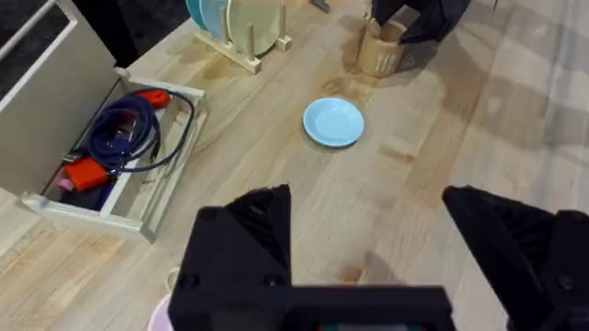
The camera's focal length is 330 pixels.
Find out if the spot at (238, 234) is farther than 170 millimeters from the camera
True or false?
False

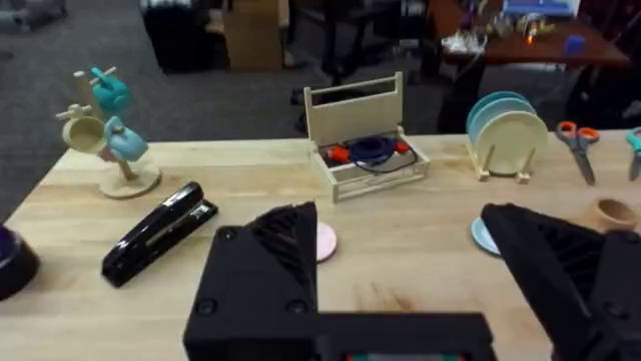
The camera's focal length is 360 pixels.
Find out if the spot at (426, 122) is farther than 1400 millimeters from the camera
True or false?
True

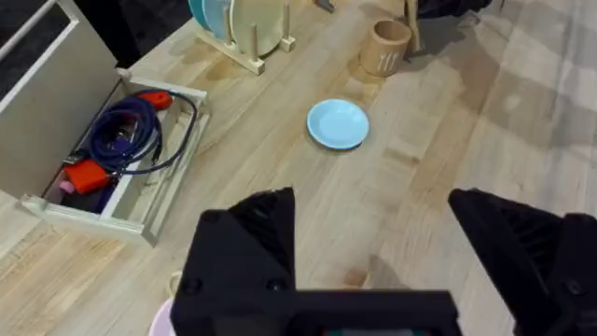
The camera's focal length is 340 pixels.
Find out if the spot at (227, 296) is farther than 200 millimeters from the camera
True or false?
False

